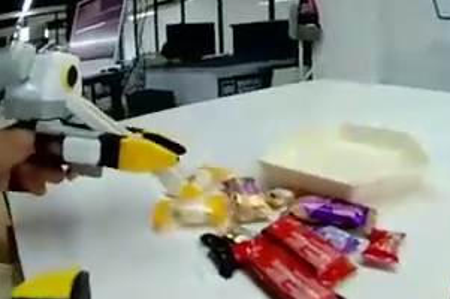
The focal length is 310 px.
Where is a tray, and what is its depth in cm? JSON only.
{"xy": [347, 160], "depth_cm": 41.5}
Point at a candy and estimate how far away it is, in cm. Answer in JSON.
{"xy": [190, 205], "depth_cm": 28.9}
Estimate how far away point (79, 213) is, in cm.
29.9
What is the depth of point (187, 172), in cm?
40.8
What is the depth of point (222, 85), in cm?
237.4
